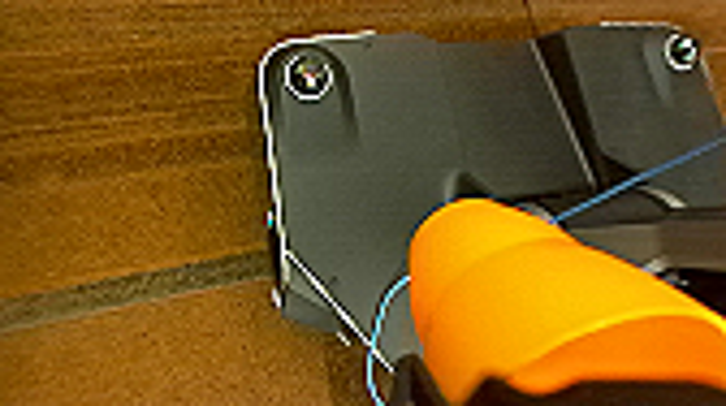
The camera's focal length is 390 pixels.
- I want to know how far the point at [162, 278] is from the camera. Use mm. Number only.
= 675
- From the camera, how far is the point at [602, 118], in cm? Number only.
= 53.0
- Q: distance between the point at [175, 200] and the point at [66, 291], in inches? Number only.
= 8.7
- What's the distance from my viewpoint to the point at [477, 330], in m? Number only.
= 0.125
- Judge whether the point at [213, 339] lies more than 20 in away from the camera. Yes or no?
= Yes.
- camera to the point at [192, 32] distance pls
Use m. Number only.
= 0.716
